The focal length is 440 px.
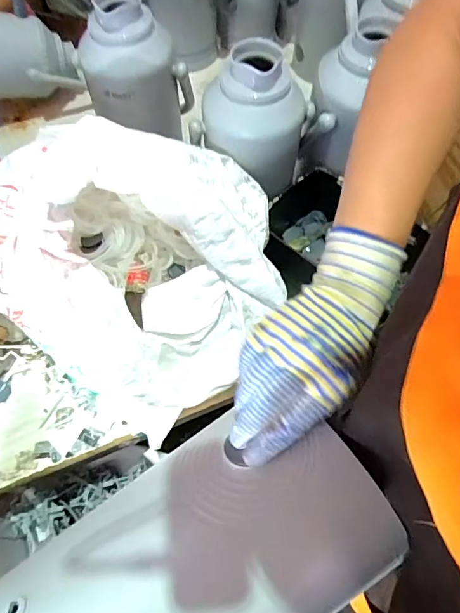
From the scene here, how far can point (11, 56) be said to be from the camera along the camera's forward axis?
3.224 feet

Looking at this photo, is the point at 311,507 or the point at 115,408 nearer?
the point at 311,507

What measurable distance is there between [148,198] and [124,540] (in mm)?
473

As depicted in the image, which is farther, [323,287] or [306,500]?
[323,287]

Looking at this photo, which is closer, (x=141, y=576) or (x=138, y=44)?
(x=141, y=576)

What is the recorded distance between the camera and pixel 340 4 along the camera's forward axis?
1131 millimetres

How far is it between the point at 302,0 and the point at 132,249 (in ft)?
2.93

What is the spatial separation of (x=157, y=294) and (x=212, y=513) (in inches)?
17.34

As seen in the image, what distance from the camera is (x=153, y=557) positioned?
28.4 cm

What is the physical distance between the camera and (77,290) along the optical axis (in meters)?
0.61

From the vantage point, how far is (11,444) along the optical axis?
2.323 ft

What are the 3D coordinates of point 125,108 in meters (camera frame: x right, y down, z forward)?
(-0.185, -0.348, 0.786)

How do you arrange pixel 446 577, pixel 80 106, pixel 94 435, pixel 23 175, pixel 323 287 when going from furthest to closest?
pixel 80 106 > pixel 94 435 > pixel 23 175 > pixel 323 287 > pixel 446 577

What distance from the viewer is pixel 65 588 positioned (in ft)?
0.93

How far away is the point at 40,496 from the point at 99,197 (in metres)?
0.60

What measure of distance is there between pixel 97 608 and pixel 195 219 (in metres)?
0.49

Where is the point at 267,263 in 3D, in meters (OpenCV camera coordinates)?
(0.057, -0.065, 0.678)

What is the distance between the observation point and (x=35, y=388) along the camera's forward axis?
753 millimetres

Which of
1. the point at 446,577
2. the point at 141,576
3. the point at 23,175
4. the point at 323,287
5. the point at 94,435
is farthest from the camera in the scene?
the point at 94,435

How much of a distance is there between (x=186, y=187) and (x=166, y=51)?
0.29m

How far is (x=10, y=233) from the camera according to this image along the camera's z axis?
2.009 ft

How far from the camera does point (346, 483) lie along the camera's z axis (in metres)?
0.29

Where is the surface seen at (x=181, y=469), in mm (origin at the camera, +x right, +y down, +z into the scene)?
(-37, 125, 329)
